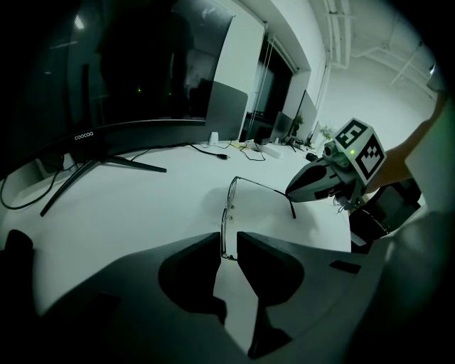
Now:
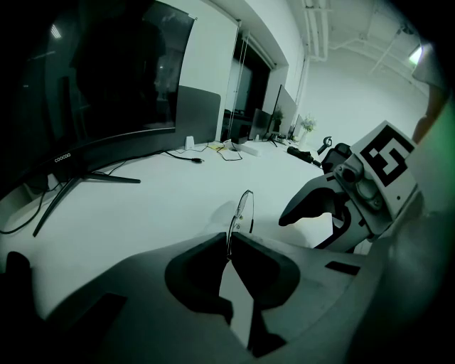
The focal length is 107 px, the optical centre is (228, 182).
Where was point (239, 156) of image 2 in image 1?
[262, 156]
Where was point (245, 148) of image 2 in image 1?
[267, 149]
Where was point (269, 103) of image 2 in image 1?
[289, 107]
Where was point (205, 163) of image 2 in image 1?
[230, 160]
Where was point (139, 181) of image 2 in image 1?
[164, 170]
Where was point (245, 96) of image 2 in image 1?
[266, 98]
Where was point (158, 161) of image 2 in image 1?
[182, 152]
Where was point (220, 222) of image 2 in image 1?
[251, 220]
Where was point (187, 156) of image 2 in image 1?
[212, 151]
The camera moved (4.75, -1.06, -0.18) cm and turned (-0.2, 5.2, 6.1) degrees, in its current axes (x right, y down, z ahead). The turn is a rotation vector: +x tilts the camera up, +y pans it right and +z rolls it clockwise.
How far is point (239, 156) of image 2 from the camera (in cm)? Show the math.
In image 1: (262, 156)
Lens distortion: small
Without the rotation = (262, 156) rotated by (0.2, -5.2, -6.1) degrees = (249, 153)
Parallax in x = 249 - 239 = 10 px
Pixels from centre = 249 - 228 = 21 px
Depth = (focal length * move right - pixels from centre * move ahead) / parallax = (107 * 4.75 - 21 * (-0.18)) / 10 = (508.25 - (-3.78)) / 10 = 512.03 / 10 = 51.2 cm
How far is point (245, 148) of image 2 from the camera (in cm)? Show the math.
In image 1: (267, 149)
Lens distortion: small
Without the rotation = (267, 149) rotated by (0.2, -5.2, -6.1) degrees = (253, 146)
Parallax in x = 253 - 245 = 8 px, too small to triangulate
Estimated depth ~ 56.4 cm
